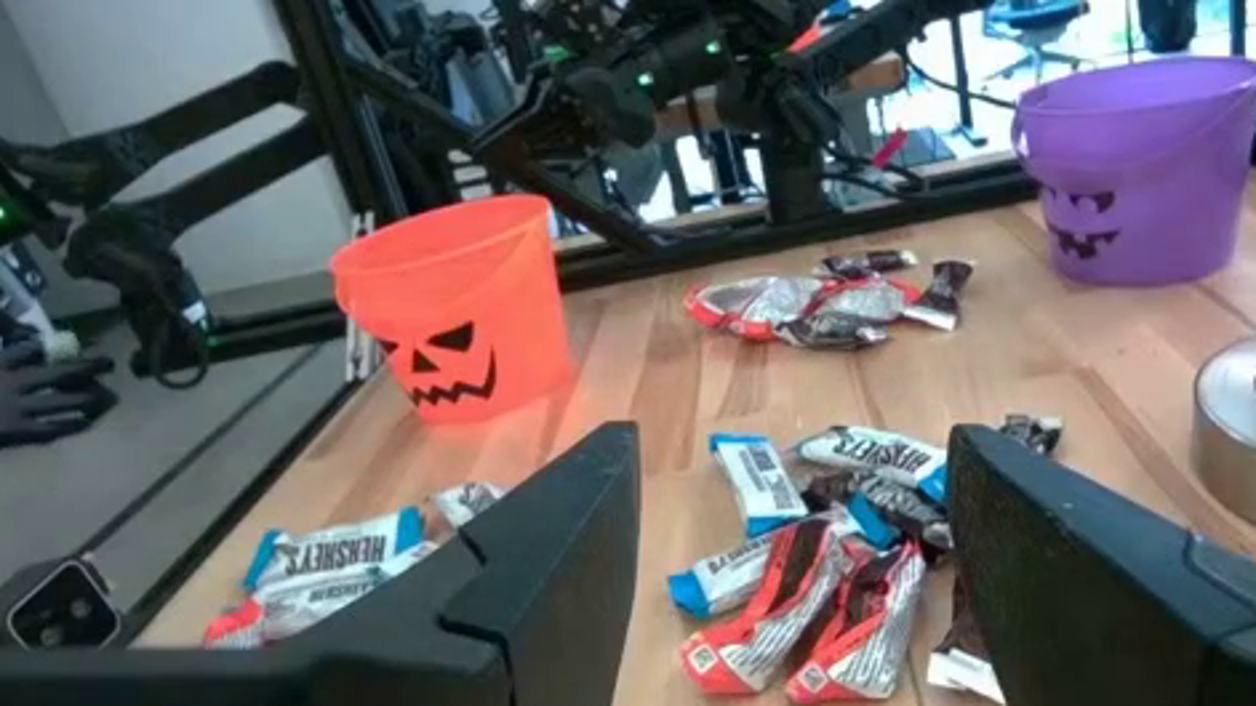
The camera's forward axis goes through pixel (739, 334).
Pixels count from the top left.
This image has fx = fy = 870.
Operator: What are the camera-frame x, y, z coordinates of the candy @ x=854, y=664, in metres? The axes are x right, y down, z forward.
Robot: (0.039, 0.114, 0.291)
